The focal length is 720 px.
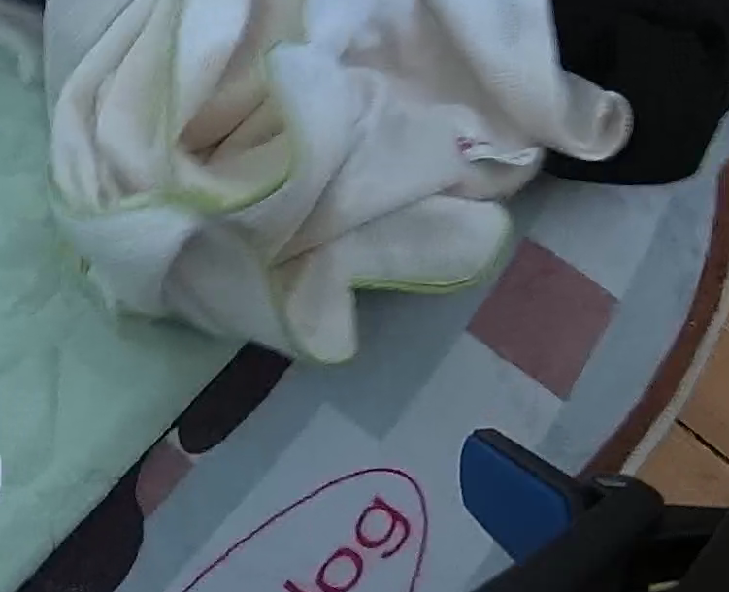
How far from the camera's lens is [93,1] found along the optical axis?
0.313 metres

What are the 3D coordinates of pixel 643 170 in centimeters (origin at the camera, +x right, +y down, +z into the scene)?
(15.4, -6.6, 37.0)

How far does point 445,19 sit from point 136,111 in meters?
0.168

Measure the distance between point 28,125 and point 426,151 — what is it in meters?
0.243

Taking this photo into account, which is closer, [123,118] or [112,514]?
[123,118]

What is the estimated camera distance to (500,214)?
0.315 metres

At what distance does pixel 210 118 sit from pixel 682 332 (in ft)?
0.936

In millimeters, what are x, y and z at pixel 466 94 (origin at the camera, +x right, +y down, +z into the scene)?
(53, -100, 351)

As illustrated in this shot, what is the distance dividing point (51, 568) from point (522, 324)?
273 mm

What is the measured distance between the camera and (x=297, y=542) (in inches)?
13.18

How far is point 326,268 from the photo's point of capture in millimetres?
303

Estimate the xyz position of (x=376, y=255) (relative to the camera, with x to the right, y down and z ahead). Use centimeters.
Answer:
(0.5, -1.7, 31.0)

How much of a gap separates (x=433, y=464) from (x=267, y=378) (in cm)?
9.5

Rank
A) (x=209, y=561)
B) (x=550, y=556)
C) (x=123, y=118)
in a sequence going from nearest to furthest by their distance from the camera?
(x=550, y=556), (x=123, y=118), (x=209, y=561)

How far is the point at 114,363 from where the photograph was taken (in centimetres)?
35.1

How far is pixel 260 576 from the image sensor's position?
32.7 centimetres

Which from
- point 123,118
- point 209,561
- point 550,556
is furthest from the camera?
point 209,561

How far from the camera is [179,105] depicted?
258 mm

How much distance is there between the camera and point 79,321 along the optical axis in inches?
14.04

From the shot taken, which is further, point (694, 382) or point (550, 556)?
point (694, 382)

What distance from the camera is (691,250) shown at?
404mm

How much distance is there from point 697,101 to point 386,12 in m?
0.179

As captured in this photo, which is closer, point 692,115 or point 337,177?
point 337,177
